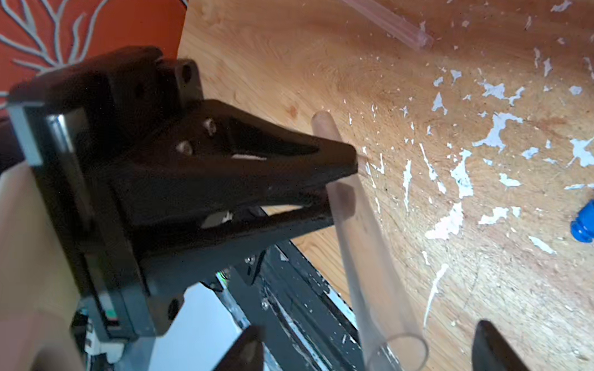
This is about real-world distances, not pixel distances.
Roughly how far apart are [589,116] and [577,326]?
0.372ft

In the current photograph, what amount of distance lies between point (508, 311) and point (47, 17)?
68.8 cm

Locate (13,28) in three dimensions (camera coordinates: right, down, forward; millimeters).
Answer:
(-388, -211, 589)

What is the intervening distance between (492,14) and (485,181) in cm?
10.8

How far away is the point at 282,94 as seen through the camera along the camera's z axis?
426mm

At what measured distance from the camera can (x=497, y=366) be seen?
0.08m

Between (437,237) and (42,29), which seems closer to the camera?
(437,237)

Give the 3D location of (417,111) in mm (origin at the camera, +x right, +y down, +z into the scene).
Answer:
(97, -55, 279)

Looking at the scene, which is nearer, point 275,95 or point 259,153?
point 259,153

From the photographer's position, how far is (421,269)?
282 mm

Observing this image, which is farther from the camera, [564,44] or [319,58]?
[319,58]

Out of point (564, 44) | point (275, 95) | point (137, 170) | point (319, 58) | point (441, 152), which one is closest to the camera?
point (137, 170)

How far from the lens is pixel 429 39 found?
26.6 centimetres

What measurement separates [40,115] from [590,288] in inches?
10.20

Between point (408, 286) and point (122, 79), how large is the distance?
0.782 feet

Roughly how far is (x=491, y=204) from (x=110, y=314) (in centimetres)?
21.2

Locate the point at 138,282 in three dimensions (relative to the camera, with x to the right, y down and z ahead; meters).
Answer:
(-0.053, 0.030, 0.150)

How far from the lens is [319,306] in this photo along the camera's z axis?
1.257 feet

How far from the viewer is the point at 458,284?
0.26 meters

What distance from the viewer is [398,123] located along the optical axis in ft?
0.97

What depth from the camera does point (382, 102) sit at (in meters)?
0.31

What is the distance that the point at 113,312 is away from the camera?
16.0cm

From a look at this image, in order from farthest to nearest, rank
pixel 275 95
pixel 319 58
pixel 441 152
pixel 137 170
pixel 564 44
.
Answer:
pixel 275 95 → pixel 319 58 → pixel 441 152 → pixel 564 44 → pixel 137 170
